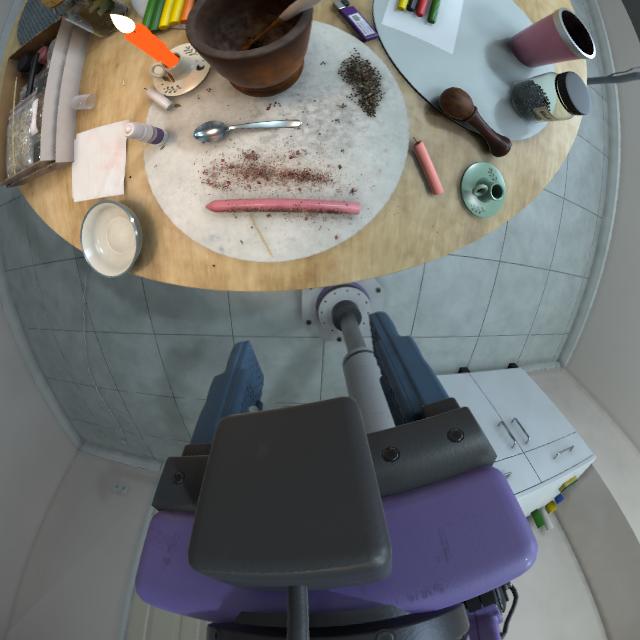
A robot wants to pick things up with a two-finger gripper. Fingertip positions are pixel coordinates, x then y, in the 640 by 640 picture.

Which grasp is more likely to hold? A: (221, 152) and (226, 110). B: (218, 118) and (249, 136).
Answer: A

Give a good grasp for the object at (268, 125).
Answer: [[239, 118], [239, 139]]

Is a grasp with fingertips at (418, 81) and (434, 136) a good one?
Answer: No

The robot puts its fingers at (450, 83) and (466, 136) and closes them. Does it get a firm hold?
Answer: Yes

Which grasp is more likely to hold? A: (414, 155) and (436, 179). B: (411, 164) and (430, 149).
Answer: B

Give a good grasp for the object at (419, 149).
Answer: [[414, 171], [436, 163]]

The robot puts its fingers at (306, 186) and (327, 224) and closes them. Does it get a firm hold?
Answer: Yes

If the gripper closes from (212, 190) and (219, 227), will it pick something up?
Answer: No

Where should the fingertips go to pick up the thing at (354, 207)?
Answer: [[277, 220], [278, 190]]

